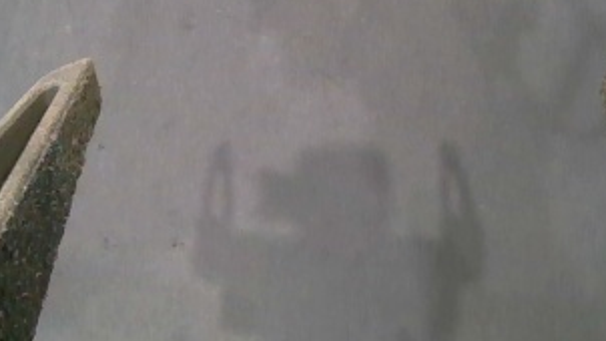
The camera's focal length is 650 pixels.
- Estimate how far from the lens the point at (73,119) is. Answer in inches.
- 4.3 inches
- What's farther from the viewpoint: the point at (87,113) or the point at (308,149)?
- the point at (308,149)
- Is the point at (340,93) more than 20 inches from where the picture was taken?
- no
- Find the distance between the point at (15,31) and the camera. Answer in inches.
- 12.1 inches
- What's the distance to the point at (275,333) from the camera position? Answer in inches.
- 12.4 inches
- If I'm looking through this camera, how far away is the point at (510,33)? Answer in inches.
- 12.0 inches
